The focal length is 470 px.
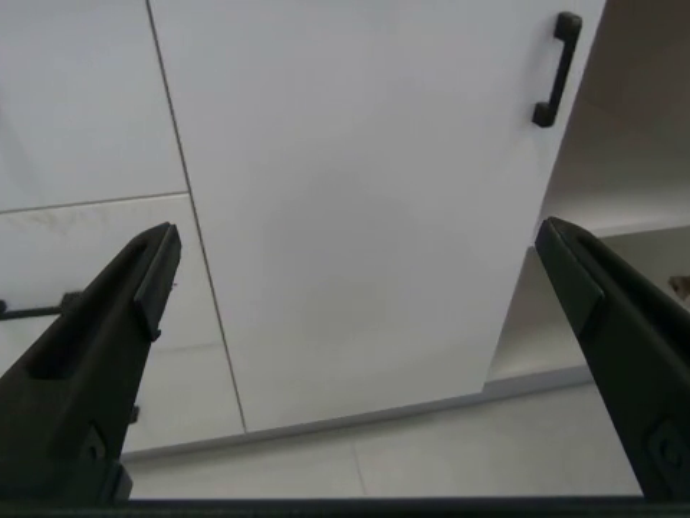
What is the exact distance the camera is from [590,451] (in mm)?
830

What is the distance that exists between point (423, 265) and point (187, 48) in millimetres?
346

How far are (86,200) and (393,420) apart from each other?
2.067 feet

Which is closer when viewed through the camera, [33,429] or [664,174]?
[33,429]

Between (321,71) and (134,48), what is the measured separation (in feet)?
0.504

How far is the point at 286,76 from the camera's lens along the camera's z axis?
407 mm

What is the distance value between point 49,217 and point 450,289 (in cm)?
46.0

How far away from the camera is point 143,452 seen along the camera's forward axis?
0.762m

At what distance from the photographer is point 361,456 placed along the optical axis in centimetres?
79.8

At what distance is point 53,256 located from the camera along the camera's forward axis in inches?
18.49

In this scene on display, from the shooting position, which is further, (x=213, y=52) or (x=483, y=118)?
(x=483, y=118)

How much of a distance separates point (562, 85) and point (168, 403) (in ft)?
1.985

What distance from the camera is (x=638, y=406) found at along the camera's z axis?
9.1cm

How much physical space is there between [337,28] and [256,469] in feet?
2.220

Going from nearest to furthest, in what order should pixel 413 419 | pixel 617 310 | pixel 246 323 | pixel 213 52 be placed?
pixel 617 310 < pixel 213 52 < pixel 246 323 < pixel 413 419

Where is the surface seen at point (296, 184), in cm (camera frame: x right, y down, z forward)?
(-4.9, -7.4, 47.1)

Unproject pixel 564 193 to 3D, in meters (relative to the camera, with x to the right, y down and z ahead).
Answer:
(0.321, -0.096, 0.698)

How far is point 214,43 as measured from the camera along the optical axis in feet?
1.244

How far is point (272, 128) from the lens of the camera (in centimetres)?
43.2

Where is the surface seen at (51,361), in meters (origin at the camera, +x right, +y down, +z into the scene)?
(-0.053, 0.019, 0.082)

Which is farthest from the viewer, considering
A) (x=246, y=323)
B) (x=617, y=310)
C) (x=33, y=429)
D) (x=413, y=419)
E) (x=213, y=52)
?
(x=413, y=419)

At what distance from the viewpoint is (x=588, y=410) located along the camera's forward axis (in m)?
0.887

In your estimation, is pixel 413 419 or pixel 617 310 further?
pixel 413 419
